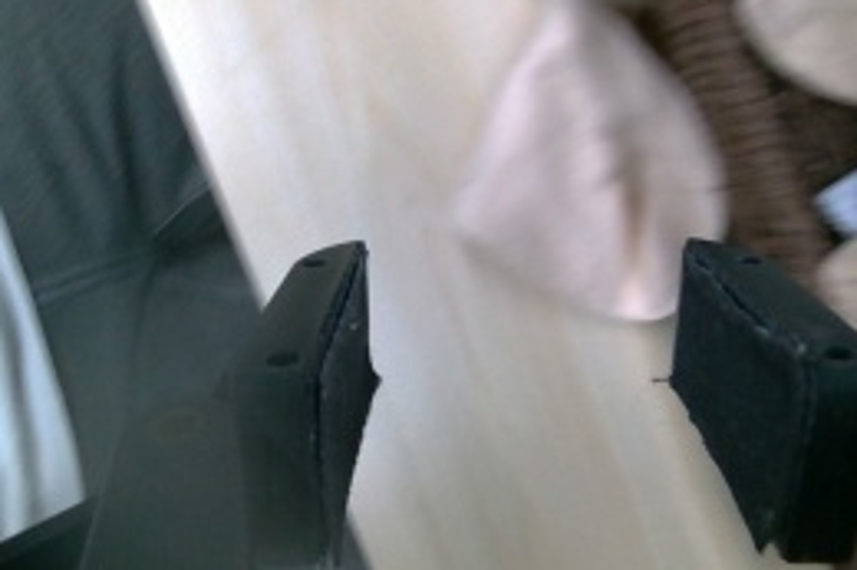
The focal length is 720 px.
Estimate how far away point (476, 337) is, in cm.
26.8
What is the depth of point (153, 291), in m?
0.414
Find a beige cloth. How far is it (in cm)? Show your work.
Position in the image: (591, 192)
Opposite edges: (496, 106), (723, 220)
Size in pixels = √((723 − 496)² + (220 − 106)²) = 254 px
True size ≈ 8.6 cm
Distance = focal length × true size / size in pixels = 720 × 8.6 / 254 = 24.4 cm
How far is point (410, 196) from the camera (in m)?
0.265
